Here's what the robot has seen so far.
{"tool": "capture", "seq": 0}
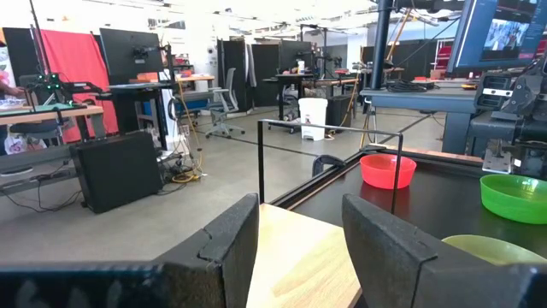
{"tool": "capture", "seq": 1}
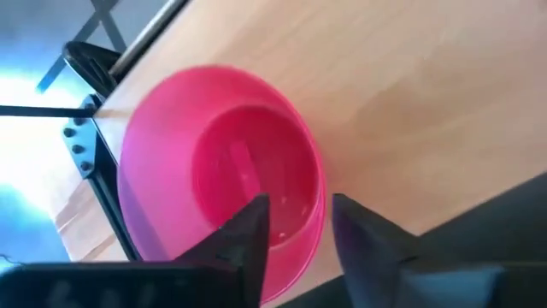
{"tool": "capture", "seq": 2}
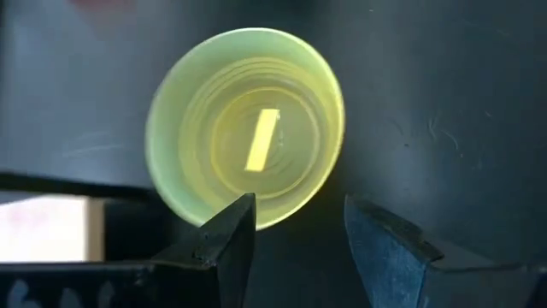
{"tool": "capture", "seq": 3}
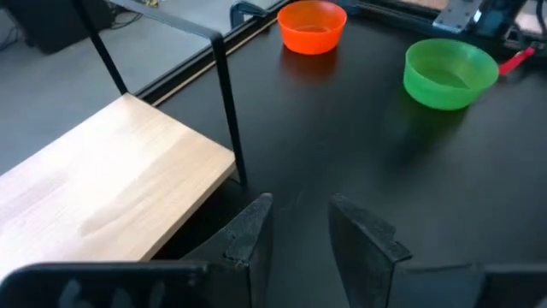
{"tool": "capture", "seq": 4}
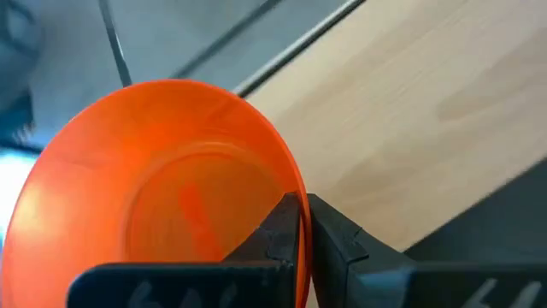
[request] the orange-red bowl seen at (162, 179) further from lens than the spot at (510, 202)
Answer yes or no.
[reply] No.
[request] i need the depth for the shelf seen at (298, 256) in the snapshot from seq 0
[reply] 1.0ft.
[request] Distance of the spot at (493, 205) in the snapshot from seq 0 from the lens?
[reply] 1.6ft.
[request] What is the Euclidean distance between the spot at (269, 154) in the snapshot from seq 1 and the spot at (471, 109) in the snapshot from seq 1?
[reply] 0.4ft.
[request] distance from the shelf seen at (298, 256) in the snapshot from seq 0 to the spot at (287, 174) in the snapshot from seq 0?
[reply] 9.1ft.
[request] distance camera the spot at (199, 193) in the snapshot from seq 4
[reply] 0.5ft.
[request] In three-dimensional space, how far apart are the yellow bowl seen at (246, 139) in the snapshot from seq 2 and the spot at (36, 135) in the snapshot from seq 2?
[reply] 0.7ft.
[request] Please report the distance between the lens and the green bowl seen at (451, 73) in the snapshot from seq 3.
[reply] 1.4ft.
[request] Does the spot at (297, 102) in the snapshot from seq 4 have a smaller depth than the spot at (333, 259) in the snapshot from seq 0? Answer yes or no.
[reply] Yes.
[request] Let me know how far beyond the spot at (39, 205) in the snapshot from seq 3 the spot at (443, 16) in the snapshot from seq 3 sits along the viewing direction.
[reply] 0.8ft.
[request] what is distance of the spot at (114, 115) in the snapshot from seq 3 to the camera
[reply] 1.1ft.
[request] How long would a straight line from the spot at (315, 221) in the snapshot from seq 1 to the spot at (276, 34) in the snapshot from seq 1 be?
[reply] 0.4ft.
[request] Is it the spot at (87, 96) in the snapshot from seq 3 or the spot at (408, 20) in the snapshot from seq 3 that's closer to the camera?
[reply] The spot at (408, 20) in the snapshot from seq 3.
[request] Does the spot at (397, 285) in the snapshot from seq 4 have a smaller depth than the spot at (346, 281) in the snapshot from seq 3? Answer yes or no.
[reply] Yes.
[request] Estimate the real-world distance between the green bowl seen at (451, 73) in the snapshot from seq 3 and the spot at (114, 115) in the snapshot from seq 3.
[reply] 1.6ft.
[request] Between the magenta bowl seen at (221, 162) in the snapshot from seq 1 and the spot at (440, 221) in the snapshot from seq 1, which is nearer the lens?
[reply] The spot at (440, 221) in the snapshot from seq 1.
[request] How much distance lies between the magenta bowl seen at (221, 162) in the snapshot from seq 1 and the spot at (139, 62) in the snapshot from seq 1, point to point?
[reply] 0.3ft.
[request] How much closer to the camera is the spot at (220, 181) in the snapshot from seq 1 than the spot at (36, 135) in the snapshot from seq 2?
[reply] 0.3ft.
